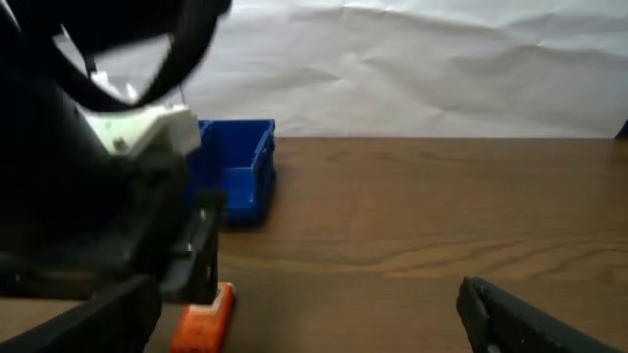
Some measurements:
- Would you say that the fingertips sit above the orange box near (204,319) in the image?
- Yep.
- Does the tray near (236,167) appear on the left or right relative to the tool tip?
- The tray near (236,167)? left.
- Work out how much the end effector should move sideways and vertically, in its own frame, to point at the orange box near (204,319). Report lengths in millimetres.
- Go 90 mm left and 150 mm down.
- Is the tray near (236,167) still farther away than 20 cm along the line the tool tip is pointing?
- yep
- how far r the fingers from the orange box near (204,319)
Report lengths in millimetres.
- 202 mm, roughly.
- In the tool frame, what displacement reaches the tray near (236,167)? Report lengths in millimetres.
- Move the gripper 127 mm left, 150 mm down and 382 mm forward.
